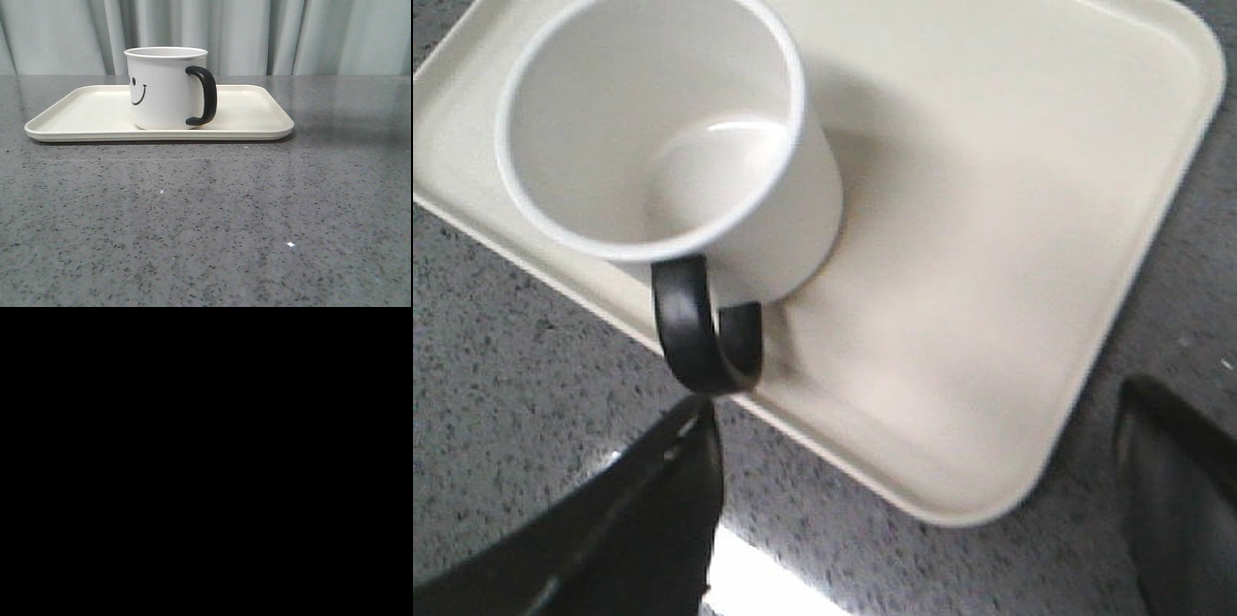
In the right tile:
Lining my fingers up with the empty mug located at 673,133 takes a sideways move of 104 millimetres left.
